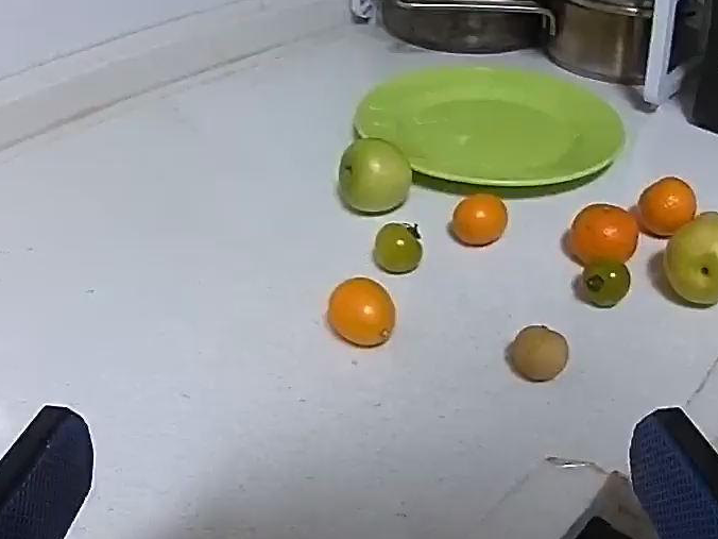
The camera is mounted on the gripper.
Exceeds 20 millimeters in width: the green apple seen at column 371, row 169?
Yes

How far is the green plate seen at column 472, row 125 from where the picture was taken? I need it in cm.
54.3 centimeters

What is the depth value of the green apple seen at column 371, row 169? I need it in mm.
421 millimeters

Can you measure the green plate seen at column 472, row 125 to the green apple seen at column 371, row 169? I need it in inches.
6.2 inches

